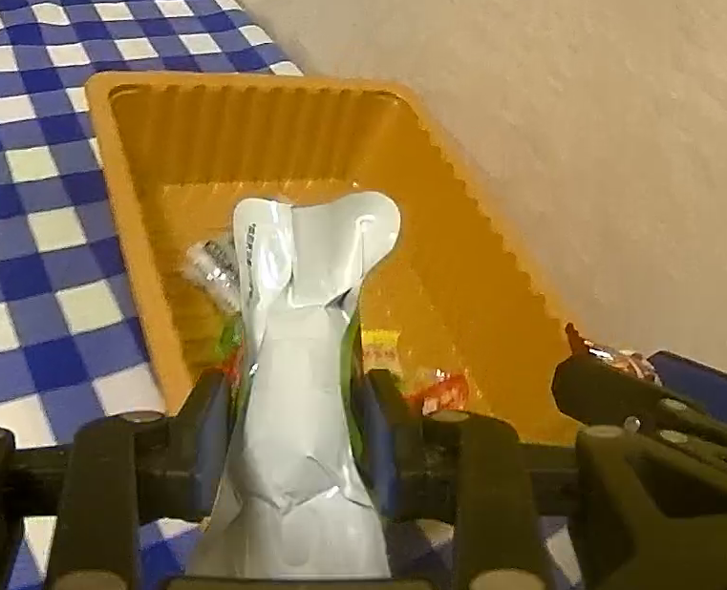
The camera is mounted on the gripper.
Question: distance from camera to the spot at pixel (435, 349)? [centimeters] Round it. Return JSON.
Answer: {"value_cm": 41}

Question: How do the spot at pixel (640, 304) and the spot at pixel (260, 251) compare, which is closer to the camera? Return JSON.
Answer: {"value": "spot at pixel (260, 251)"}

Question: Let me know the depth of the spot at pixel (9, 29). [centimeters] Round it. Return JSON.
Answer: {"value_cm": 46}

Question: Estimate the camera's range to the spot at pixel (472, 319). [centimeters] Round it. Return JSON.
Answer: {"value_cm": 40}

Question: Give me the range from the camera to the spot at pixel (176, 301). [centimeters] Round it. Return JSON.
Answer: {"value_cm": 36}

Question: Find out if the spot at pixel (310, 130) is farther than 88 cm from the camera
Return JSON.
Answer: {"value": false}

